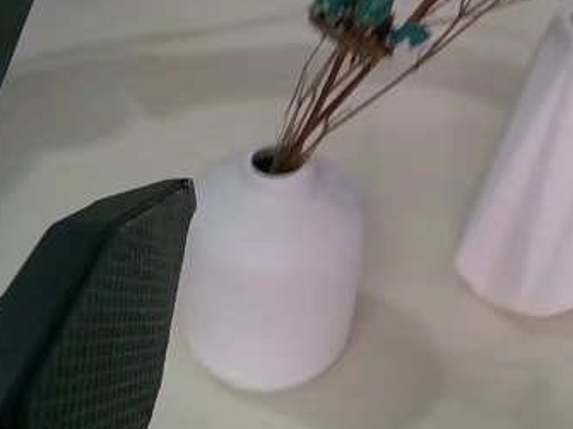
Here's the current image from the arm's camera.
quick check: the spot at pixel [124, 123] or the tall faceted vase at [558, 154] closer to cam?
the tall faceted vase at [558, 154]
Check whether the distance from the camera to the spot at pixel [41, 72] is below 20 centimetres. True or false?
false
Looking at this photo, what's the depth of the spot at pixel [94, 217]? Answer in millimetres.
about 81 millimetres
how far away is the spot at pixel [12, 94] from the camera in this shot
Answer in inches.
about 17.2 inches
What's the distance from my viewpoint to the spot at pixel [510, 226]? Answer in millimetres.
about 299 millimetres
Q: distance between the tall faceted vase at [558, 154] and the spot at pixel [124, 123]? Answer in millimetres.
about 264 millimetres
